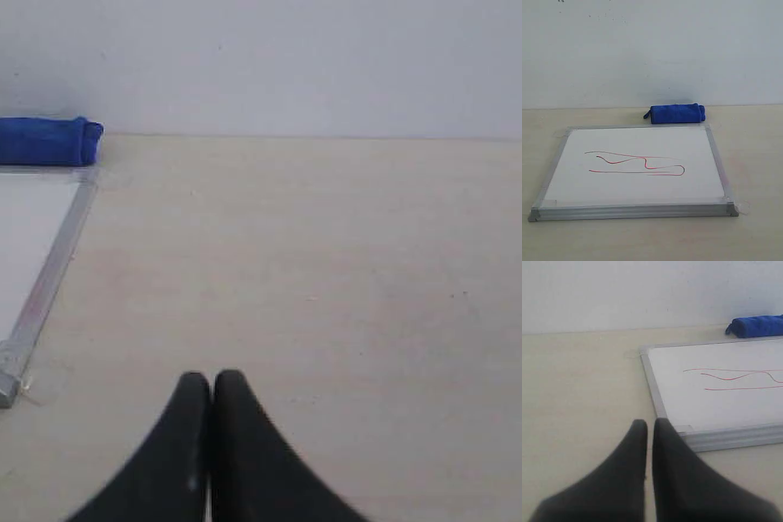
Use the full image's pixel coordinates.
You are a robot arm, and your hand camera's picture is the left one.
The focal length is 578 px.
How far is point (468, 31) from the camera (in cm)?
58.4
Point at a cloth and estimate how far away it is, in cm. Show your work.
Pixel: (20, 140)
Opposite edges: (17, 117), (17, 164)
Span in pixels = 164 - 117 = 47 px
True span ~ 5.0 cm
Distance from the camera = focal length * true span / span in pixels = 578 * 5.0 / 47 = 61.5 cm
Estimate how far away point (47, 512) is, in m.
0.287
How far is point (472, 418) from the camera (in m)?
0.338
